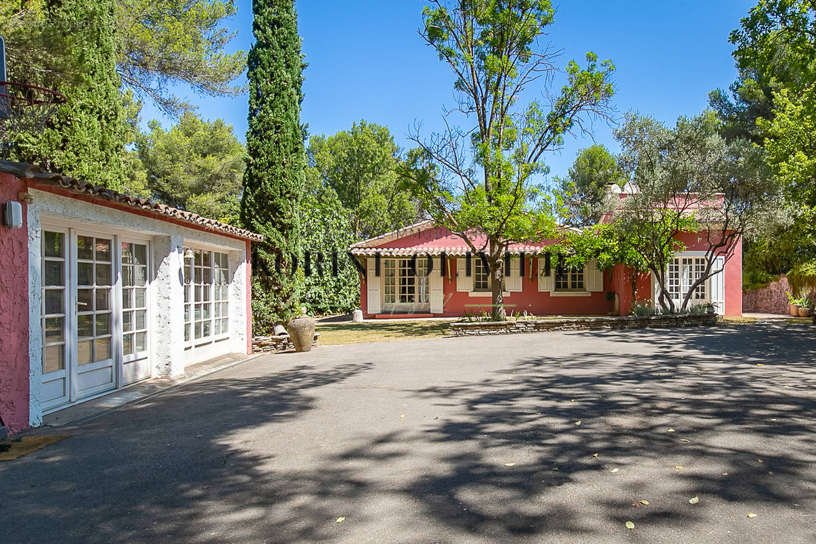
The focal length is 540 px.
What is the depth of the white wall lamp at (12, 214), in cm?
519.1
